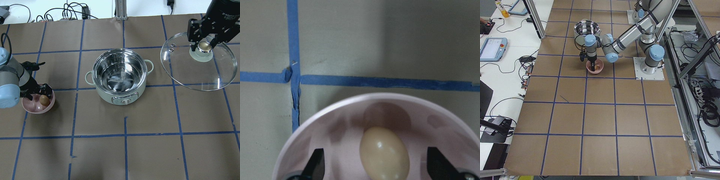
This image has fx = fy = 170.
The distance between the camera and the egg at (384,154) comes out to 14.8 centimetres.
Relative to the jaws, the side-to-side position of the egg at (384,154) is 0.8 centimetres to the right.
